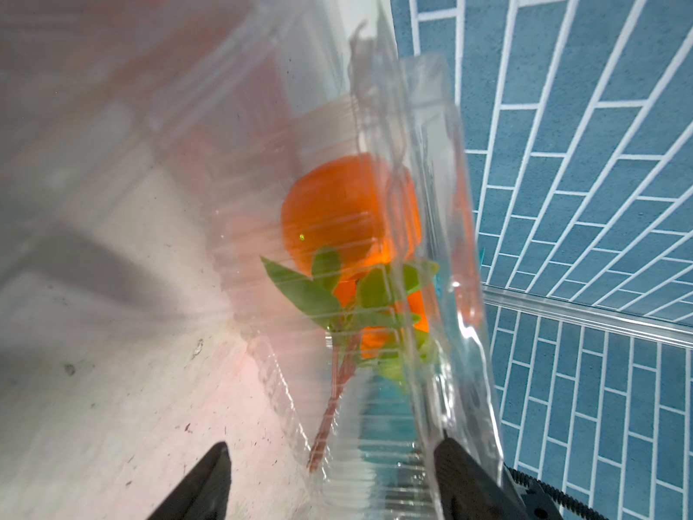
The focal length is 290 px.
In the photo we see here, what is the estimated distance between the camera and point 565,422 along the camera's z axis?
1.974 feet

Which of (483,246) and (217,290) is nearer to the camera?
(217,290)

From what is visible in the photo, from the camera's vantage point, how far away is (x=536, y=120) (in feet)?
1.102

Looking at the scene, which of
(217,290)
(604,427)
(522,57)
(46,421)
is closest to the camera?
(46,421)

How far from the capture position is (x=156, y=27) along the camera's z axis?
95 mm

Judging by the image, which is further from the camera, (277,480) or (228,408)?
(277,480)

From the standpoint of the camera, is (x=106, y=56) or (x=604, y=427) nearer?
(x=106, y=56)

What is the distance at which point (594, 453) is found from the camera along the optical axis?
1.866ft

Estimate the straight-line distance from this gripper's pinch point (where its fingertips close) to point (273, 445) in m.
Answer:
0.138

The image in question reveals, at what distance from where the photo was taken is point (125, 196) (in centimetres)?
9.3

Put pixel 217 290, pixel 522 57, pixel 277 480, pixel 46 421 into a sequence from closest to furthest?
pixel 46 421
pixel 217 290
pixel 277 480
pixel 522 57

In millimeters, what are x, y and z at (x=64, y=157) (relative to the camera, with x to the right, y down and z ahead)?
(-78, -26, 78)

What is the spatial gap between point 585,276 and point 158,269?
2.247 ft

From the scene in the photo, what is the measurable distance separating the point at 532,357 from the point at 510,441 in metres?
0.179

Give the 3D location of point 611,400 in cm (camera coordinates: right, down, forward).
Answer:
(53.6, 26.7, 59.5)

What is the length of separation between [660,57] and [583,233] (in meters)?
0.260

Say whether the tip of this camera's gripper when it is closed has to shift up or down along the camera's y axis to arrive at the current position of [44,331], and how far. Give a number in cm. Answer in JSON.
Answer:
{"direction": "up", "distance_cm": 3.7}

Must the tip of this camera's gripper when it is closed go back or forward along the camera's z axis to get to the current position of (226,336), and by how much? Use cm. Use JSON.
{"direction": "forward", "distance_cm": 5.1}

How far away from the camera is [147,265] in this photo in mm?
103

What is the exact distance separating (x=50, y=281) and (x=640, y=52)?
405 mm

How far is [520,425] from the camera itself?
62.2cm

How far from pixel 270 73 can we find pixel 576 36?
0.898 feet

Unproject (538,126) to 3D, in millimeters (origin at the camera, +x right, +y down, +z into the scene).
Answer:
(211, -137, 340)

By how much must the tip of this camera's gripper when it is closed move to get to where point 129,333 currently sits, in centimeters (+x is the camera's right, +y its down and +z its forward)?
(-7.4, -3.2, 0.8)

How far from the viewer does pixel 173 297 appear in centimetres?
11.3

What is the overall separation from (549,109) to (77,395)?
422 mm

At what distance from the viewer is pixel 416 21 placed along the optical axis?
0.959 feet
